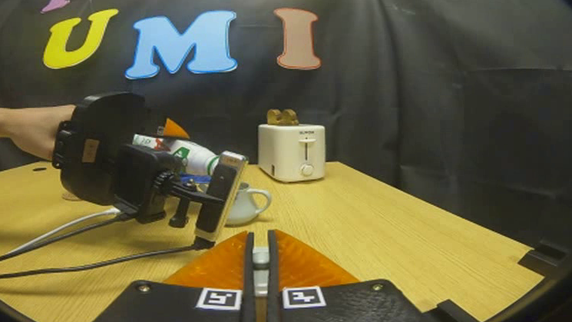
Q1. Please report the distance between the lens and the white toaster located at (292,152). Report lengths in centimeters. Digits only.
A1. 55.8

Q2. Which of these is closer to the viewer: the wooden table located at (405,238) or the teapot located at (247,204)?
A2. wooden table

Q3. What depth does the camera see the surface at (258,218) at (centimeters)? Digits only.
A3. 36.0

